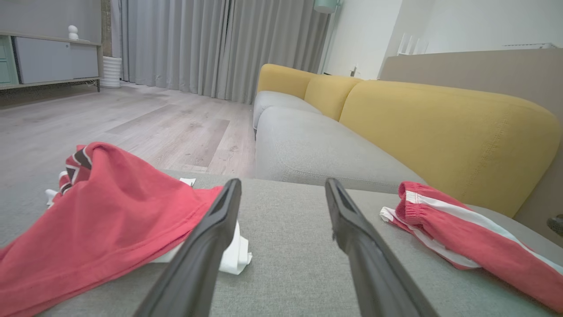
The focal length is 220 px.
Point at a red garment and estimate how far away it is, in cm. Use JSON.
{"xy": [476, 245], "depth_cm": 26.2}
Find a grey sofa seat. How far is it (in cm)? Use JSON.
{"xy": [311, 150], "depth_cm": 71.3}
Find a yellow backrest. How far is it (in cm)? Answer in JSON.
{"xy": [473, 139], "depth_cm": 65.7}
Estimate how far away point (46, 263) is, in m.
0.151
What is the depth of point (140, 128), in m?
1.564
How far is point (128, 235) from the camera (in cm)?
17.1
